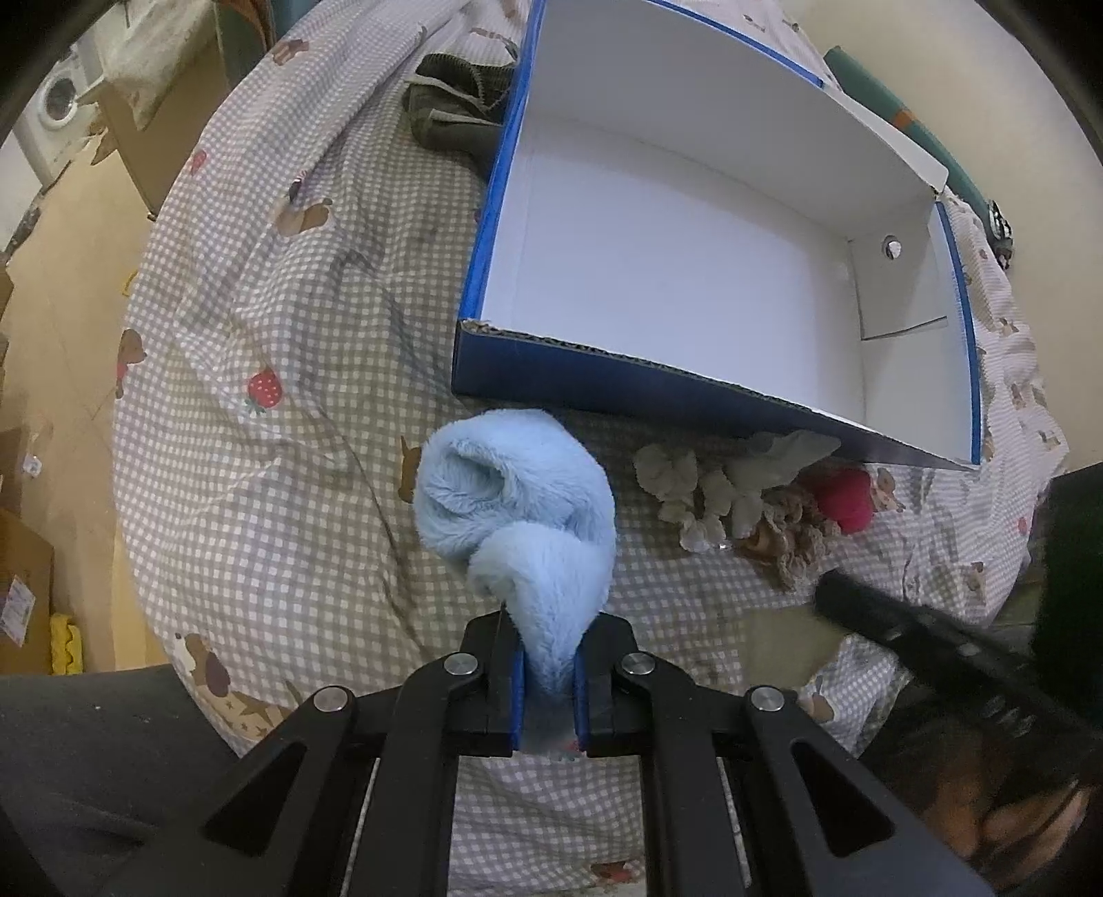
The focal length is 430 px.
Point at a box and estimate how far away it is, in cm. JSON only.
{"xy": [706, 241], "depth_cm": 25.3}
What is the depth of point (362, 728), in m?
0.062
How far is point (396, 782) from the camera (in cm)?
4.6
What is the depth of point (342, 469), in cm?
18.7
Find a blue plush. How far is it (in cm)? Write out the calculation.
Location: (511, 499)
Opposite edges: (448, 424), (597, 613)
Span in the image = sqrt((597 - 448)**2 + (613 - 424)**2) = 241 px
Real span ~ 6.0 cm
Distance = focal length * real span / span in the image = 430 * 6.0 / 241 = 10.7 cm
